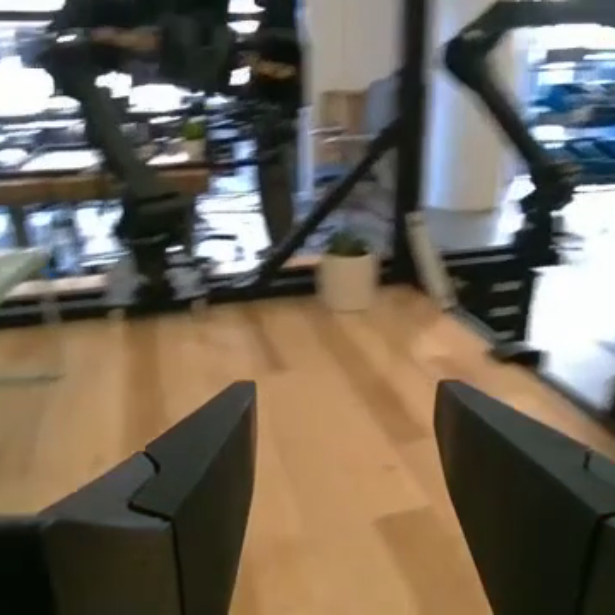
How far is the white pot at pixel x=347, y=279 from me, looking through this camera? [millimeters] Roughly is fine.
748
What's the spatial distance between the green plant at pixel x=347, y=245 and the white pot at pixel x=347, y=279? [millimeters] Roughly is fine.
47
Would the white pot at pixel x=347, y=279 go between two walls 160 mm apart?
Yep.
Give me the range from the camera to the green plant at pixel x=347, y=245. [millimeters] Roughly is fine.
755
